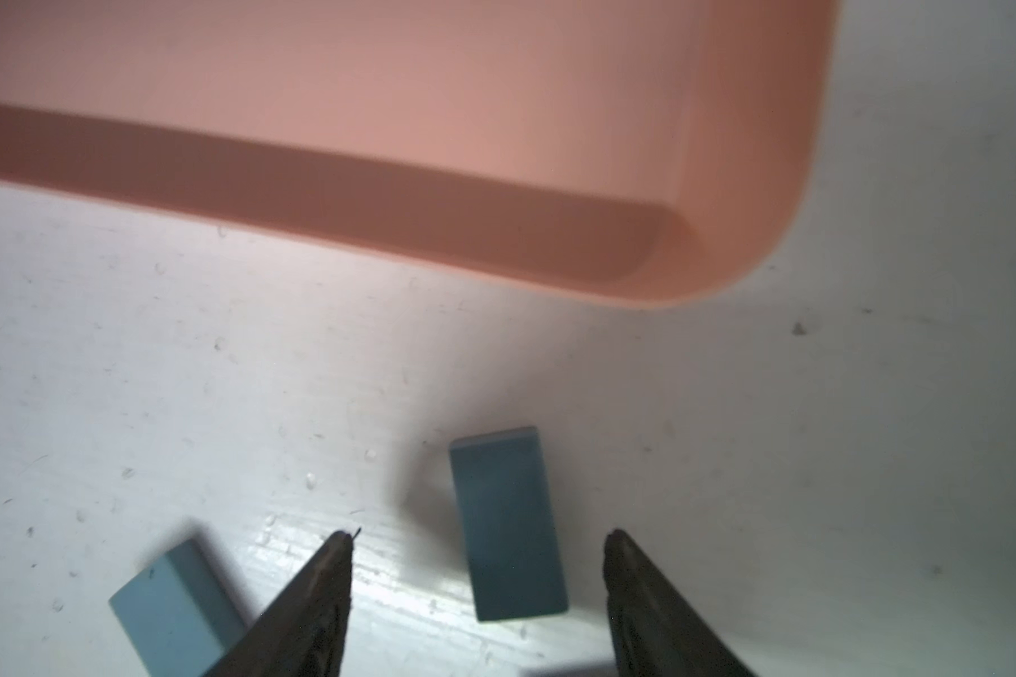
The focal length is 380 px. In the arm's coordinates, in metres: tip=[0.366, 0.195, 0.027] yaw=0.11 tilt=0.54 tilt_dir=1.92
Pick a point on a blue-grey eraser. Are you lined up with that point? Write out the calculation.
Blue-grey eraser: pixel (506, 521)
Where the gripper would land: (484, 539)
Error right in the image ≈ 0.007 m
Error up in the image ≈ 0.004 m
Image right, in the arm's axes = (cos(yaw), sin(yaw)) = (cos(0.11), sin(0.11)) = (0.994, 0.110)
Image up, in the arm's axes = (-sin(yaw), cos(yaw)) = (-0.110, 0.994)
Move = error right * image right + error up * image up = 0.007 * (0.994, 0.110) + 0.004 * (-0.110, 0.994) = (0.007, 0.005) m
Goal = tip + move = (0.366, 0.195) + (0.007, 0.005) = (0.373, 0.200) m
Distance to move = sqrt(0.007^2 + 0.005^2) = 0.009 m
Lined up (within 0.02 m)? 0.009 < 0.02, so yes
